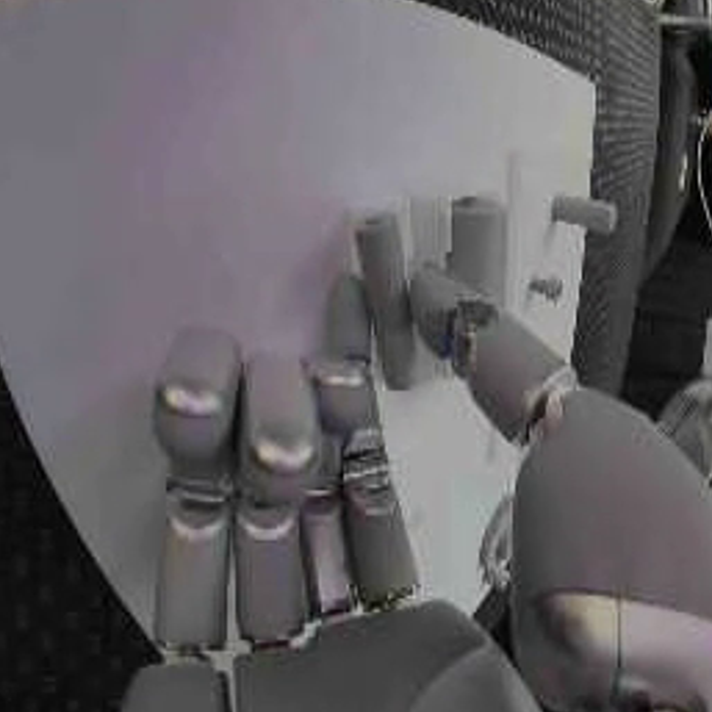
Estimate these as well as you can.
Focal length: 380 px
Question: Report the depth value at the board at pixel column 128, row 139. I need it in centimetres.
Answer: Its depth is about 8.2 centimetres.

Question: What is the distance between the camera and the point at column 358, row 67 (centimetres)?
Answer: Around 11.7 centimetres.

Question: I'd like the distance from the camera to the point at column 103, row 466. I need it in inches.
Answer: 3.7 inches or so.

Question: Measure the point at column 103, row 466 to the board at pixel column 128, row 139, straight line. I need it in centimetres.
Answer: Estimated: 7.0 centimetres.

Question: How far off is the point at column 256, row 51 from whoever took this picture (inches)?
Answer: Somewhere near 3.8 inches.

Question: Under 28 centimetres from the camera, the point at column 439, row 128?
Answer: Yes.

